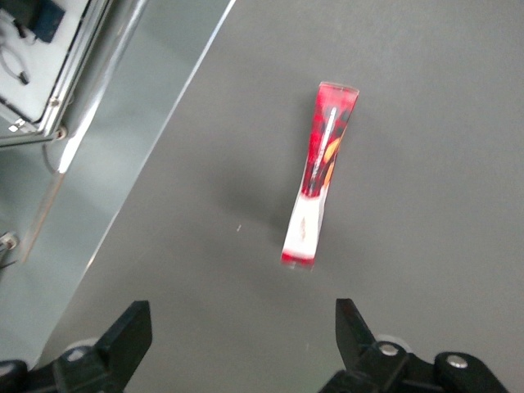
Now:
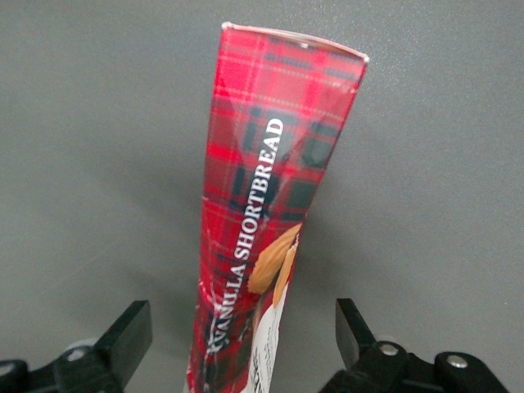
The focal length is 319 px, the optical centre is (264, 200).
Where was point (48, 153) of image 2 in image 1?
[214, 126]
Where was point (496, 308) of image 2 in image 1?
[427, 200]
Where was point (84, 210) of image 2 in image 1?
[229, 153]
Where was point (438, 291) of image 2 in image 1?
[399, 192]
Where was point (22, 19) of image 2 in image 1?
[210, 65]
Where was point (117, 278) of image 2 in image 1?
[242, 187]
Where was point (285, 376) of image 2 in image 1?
[323, 238]
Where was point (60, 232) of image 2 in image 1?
[215, 164]
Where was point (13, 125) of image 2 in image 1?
[199, 113]
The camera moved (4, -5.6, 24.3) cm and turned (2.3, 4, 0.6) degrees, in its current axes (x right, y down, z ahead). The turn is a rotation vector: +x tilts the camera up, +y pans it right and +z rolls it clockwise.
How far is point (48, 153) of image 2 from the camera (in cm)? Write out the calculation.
In image 1: (214, 126)
Lens distortion: small
Corrected for the turn = (214, 126) rotated by (-2.3, -4, -0.6) degrees = (191, 139)
Disparity in x = 191 - 48 = 143 px
Pixels from centre = 191 - 264 = -73 px
Depth = (focal length * move right - pixels from centre * move ahead) / disparity = (319 * 4 - (-73) * 24.3) / 143 = (1276 - (-1773.9)) / 143 = 3049.9 / 143 = 21.3 cm
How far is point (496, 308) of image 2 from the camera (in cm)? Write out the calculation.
In image 1: (427, 200)
Lens distortion: small
Corrected for the turn = (427, 200) rotated by (-2.3, -4, -0.6) degrees = (400, 211)
Disparity in y = 211 - 308 = -97 px
Pixels from centre = 211 - 200 = 11 px
Depth = (focal length * move down - pixels from centre * move ahead) / disparity = (319 * (-5.6) - 11 * 24.3) / (-97) = (-1786.4 - 267.3) / (-97) = -2053.7 / (-97) = 21.2 cm
